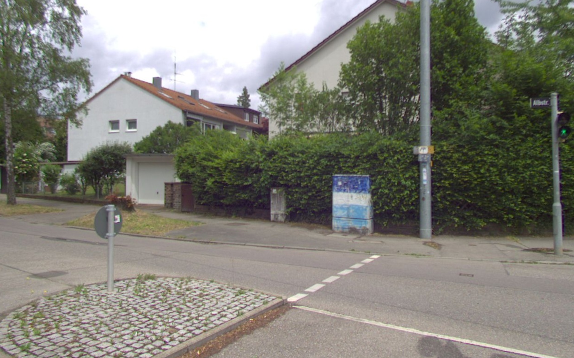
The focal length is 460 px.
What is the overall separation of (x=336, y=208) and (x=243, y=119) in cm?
4037

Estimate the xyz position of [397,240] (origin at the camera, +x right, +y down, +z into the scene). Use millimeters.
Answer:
(2942, 1597, 12528)

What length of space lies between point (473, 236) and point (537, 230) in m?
1.61

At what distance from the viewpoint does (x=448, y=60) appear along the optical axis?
43.3 feet

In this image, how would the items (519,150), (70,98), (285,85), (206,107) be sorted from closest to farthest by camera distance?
(519,150) → (285,85) → (70,98) → (206,107)

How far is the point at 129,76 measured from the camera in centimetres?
4049

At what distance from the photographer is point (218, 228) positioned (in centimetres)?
1404

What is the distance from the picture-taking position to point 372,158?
13329 millimetres

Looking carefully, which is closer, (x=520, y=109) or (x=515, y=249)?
(x=515, y=249)

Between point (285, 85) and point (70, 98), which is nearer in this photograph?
point (285, 85)

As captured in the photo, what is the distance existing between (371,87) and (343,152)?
229cm

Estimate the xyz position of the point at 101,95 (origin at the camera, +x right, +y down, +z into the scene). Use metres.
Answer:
(-16.66, -7.27, 40.61)

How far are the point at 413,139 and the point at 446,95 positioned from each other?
64.5 inches

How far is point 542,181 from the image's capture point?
12135 mm

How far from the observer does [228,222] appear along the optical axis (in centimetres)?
1604

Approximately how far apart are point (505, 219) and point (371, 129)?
14.9 feet

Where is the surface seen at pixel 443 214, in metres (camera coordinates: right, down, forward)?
(4.30, 0.94, 12.90)

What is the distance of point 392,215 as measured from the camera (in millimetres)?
13426

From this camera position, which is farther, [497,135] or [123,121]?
[123,121]

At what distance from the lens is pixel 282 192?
49.2 feet

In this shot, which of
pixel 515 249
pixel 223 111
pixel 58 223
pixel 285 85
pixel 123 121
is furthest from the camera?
pixel 223 111

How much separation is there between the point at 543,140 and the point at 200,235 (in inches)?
370

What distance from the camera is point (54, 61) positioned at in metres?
22.4
